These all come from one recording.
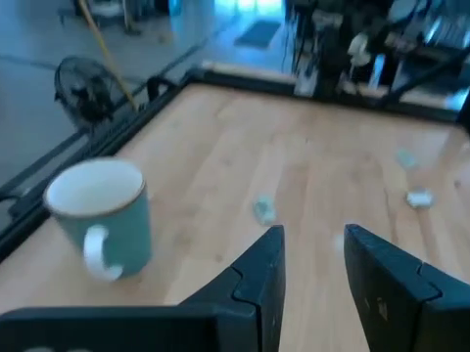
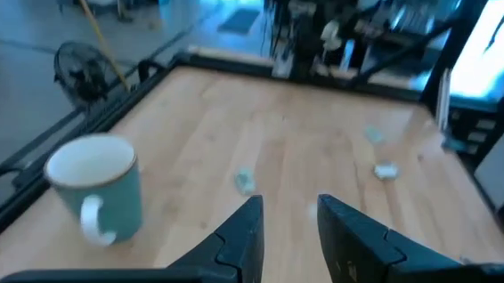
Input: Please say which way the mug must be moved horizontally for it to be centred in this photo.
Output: Right
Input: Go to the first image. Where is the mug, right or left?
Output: Left
